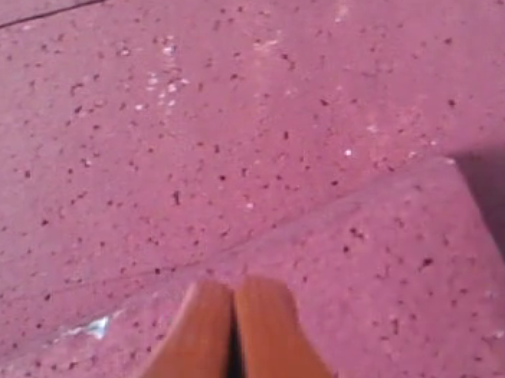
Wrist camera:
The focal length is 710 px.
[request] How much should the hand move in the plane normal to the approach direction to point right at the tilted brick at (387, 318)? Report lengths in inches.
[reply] 1.4 to the right / 0.9 down
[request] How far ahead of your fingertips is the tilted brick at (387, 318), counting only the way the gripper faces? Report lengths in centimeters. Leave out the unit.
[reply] 3.8
